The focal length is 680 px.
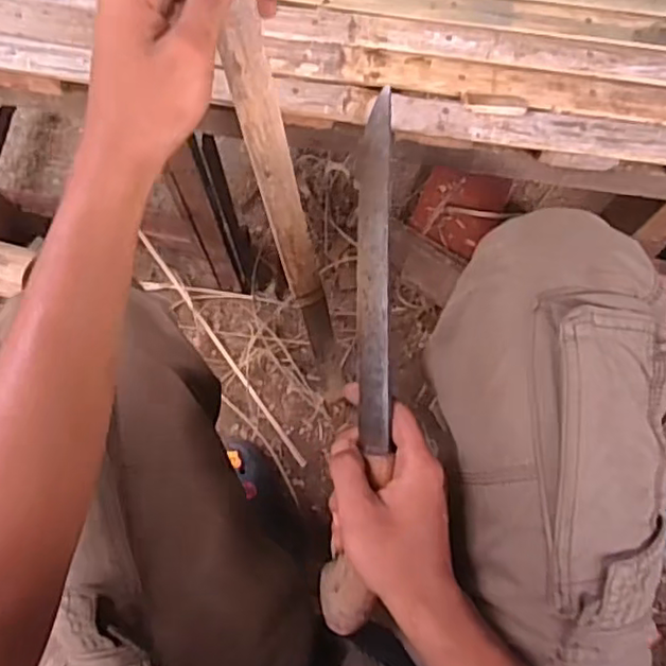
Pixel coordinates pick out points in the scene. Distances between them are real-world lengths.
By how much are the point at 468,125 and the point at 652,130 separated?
13.1 cm

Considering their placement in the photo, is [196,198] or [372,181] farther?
[196,198]

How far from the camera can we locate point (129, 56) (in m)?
0.33

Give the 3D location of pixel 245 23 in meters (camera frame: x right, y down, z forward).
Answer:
(-0.050, -0.178, 0.388)

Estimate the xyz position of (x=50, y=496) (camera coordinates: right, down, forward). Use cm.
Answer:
(-14.3, 8.3, 34.3)

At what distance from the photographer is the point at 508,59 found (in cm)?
49.7

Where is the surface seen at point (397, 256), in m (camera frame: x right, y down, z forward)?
(0.085, -0.101, 0.890)

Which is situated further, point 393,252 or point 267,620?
point 393,252

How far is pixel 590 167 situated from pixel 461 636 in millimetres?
338

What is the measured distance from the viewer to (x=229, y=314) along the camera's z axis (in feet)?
2.96

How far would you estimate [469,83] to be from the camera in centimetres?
49.2

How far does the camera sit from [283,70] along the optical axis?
19.42 inches

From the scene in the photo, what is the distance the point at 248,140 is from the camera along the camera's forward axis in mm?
461

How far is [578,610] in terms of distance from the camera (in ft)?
1.30

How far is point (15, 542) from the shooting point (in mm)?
328

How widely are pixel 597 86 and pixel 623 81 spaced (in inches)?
0.80

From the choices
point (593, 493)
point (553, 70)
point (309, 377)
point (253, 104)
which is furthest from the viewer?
point (309, 377)

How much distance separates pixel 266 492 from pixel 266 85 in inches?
20.35

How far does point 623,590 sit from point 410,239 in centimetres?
55.7

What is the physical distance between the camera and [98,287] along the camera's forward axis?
35.3 centimetres

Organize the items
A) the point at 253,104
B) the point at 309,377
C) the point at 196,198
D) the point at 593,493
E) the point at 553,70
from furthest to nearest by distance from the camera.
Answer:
the point at 309,377, the point at 196,198, the point at 553,70, the point at 253,104, the point at 593,493

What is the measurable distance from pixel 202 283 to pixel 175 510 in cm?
51.7

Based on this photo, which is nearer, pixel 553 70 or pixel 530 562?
pixel 530 562
